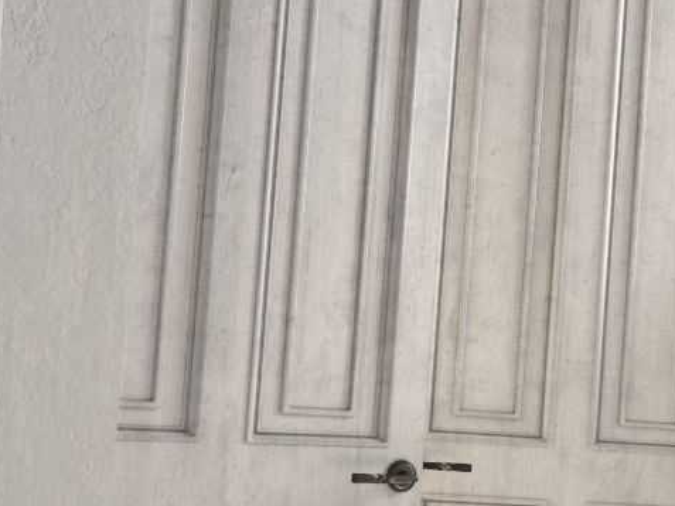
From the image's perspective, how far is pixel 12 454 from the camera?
105 inches

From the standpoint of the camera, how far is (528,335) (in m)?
3.59

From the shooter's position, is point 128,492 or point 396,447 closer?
point 128,492

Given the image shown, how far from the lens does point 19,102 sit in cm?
270

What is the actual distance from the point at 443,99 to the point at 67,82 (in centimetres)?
95

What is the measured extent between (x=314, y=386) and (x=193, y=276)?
40 cm

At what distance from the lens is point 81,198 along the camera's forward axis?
2744 mm

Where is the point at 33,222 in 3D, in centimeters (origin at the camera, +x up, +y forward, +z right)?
(6, 270, -63)

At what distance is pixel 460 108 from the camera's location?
3.63 meters

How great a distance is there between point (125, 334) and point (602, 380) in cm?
147

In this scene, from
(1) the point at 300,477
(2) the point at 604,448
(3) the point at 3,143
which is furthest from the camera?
(2) the point at 604,448

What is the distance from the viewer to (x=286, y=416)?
2975mm

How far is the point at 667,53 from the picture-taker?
368 cm

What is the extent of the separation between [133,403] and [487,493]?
1.19 m

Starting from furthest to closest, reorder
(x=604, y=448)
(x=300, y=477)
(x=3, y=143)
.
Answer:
(x=604, y=448), (x=300, y=477), (x=3, y=143)

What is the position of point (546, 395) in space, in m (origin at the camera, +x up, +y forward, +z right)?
(-0.41, 3.57, 0.60)

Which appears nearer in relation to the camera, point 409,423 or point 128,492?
point 128,492

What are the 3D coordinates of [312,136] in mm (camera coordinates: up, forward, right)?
(278, 3038, -58)

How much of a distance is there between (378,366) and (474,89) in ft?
3.21

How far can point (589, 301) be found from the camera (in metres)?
3.59

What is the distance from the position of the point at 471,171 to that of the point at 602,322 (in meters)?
0.58

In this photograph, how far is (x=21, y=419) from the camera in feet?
8.75
